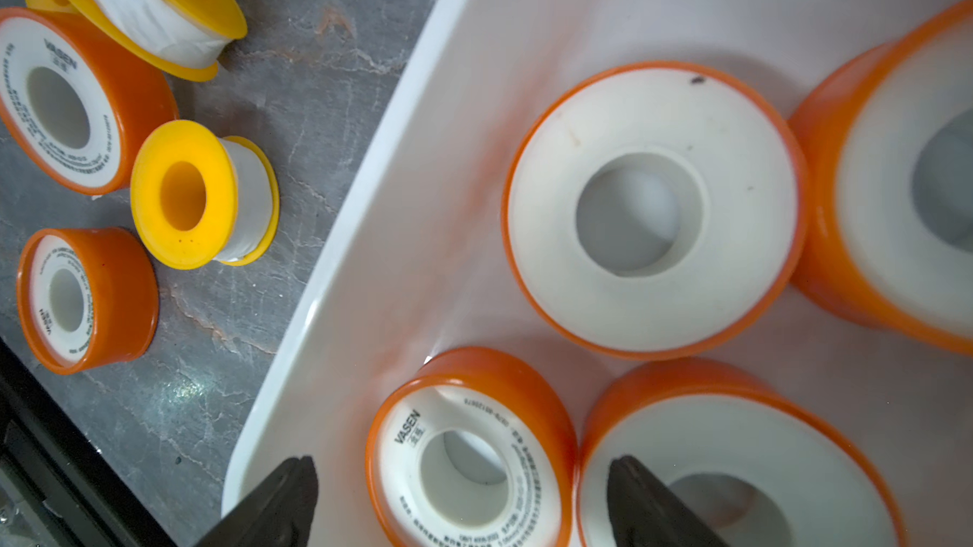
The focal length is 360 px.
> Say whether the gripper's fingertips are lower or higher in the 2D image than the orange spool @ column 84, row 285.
lower
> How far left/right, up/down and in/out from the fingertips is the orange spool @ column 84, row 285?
left: 19.0 cm; up: 0.0 cm; forward: 9.5 cm
